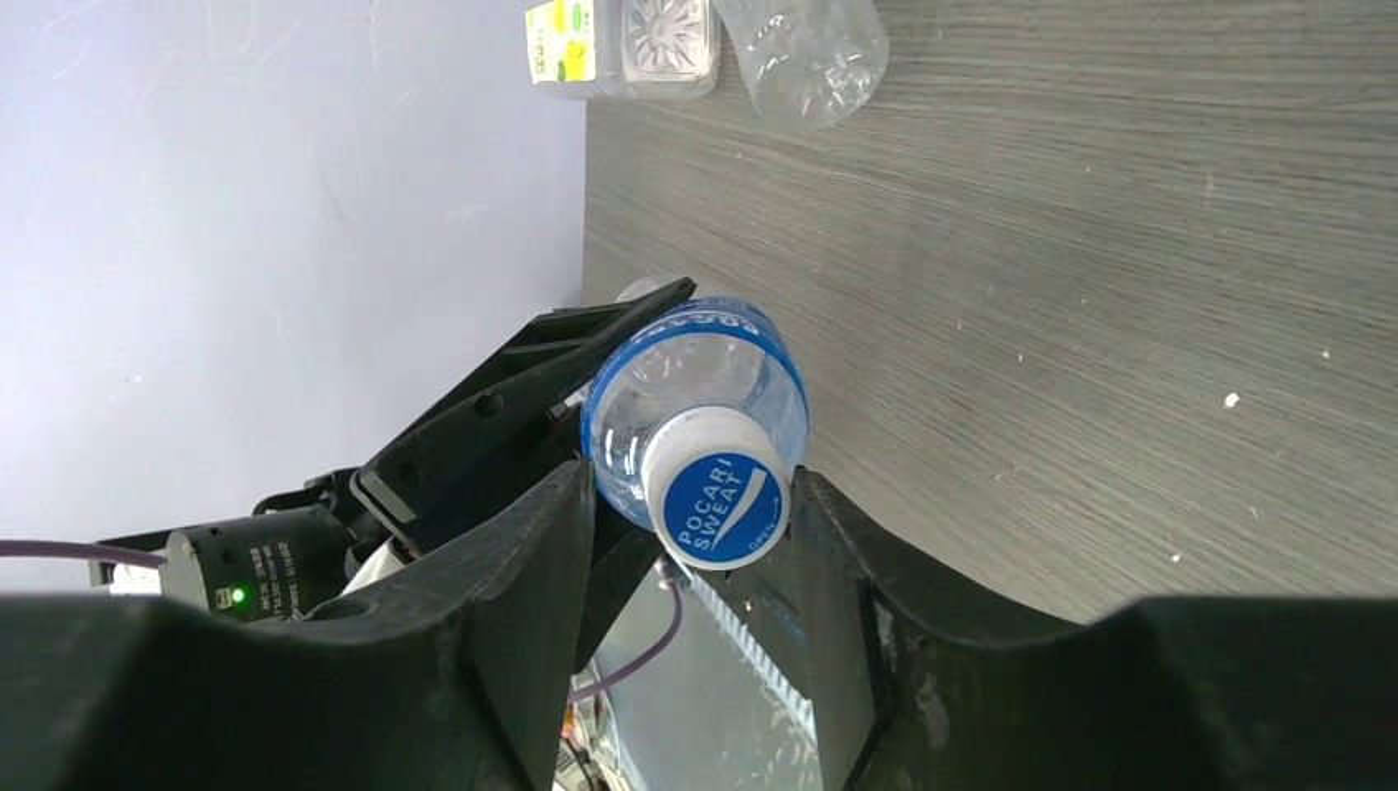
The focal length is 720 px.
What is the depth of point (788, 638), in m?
0.49
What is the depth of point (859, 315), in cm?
38.3
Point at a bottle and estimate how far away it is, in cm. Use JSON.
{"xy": [696, 412], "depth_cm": 15.2}
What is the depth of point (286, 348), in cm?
69.0
